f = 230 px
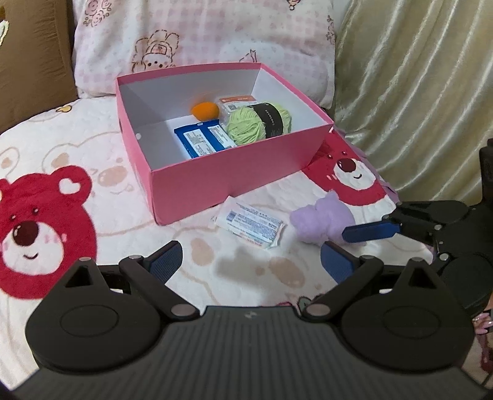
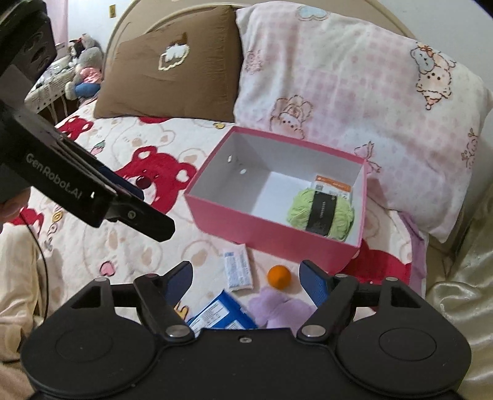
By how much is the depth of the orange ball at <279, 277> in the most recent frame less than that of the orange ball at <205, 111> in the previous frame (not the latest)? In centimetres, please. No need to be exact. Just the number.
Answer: 6
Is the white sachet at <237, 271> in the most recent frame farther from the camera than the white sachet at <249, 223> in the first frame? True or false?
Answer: true
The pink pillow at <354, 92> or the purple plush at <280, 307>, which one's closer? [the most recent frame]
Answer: purple plush
